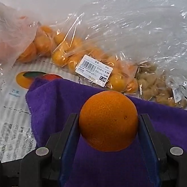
Planning a pinch grasp: is the orange seen at column 108, row 121 narrower than the 0.9 in finger gap? -> nope
The orange seen at column 108, row 121 is how far from the camera (inches)? -> around 4.1 in
